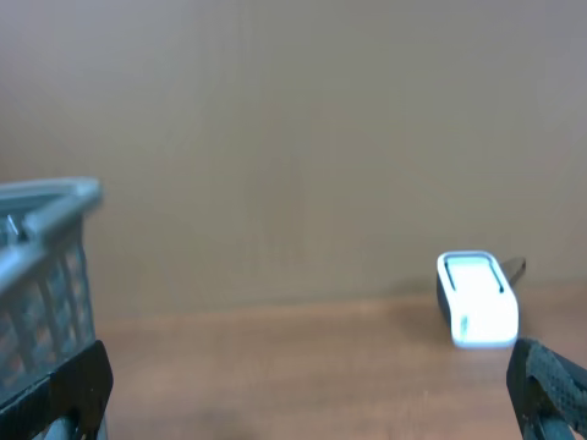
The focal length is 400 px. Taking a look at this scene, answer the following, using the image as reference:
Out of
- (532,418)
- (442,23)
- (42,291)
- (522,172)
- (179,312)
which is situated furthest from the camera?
(179,312)

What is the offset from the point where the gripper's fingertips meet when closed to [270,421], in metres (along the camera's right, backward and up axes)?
(-0.028, -0.339, -0.187)

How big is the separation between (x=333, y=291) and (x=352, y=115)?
0.297 meters

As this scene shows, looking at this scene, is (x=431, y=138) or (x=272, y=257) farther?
(x=272, y=257)

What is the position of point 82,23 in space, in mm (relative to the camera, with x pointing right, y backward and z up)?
(-300, -575, 280)

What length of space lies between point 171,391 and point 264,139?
0.375m

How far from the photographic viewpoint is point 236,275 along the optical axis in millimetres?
681

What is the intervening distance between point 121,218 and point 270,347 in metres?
0.319

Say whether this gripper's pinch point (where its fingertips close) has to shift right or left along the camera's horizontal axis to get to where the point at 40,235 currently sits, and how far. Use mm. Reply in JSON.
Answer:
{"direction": "left", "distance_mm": 139}

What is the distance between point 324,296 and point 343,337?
124mm

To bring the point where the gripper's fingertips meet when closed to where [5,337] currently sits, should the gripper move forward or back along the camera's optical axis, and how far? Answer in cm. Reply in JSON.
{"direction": "forward", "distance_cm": 10.1}

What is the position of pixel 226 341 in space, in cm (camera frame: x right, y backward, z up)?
(-9.8, -59.3, -18.1)

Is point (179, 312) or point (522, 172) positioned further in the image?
point (179, 312)

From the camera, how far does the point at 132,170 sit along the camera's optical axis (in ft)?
2.077

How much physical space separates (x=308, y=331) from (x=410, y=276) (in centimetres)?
21.0

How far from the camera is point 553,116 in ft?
1.984

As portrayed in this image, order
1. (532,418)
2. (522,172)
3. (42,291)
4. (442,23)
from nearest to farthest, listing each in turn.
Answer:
(532,418), (42,291), (442,23), (522,172)

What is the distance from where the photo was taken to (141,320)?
677 mm

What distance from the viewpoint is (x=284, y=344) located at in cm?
57.2

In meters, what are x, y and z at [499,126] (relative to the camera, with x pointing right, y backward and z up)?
(0.326, -0.610, 0.148)

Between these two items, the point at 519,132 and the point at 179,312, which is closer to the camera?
the point at 519,132

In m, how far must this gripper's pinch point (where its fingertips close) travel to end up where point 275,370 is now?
0.452

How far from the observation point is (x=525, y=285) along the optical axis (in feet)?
2.204

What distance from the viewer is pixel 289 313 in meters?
0.655

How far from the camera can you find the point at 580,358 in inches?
18.86

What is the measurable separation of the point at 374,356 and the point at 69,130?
559 mm

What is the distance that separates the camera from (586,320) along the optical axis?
553 millimetres
